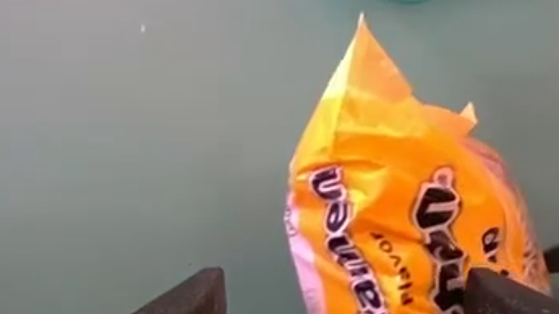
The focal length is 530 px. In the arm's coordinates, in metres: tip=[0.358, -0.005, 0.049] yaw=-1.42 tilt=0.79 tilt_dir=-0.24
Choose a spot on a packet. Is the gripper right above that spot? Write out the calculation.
Packet: at (401, 284)
Going straight down, the gripper lands at: (348, 290)
Error right in the image ≈ 0.008 m
Error up in the image ≈ 0.001 m
Image right, in the arm's axes = (cos(yaw), sin(yaw)) = (cos(-1.42), sin(-1.42)) = (0.150, -0.989)
Image up, in the arm's axes = (-sin(yaw), cos(yaw)) = (0.989, 0.150)
Move = error right · image right + error up · image up = 0.008 · (0.150, -0.989) + 0.001 · (0.989, 0.150) = (0.002, -0.008) m
Target = tip + move = (0.358, -0.005) + (0.002, -0.008) = (0.360, -0.013) m
Length of the move = √(0.002² + (-0.008)²) = 0.008 m
Lined up (within 0.02 m)? 0.008 < 0.02, so yes
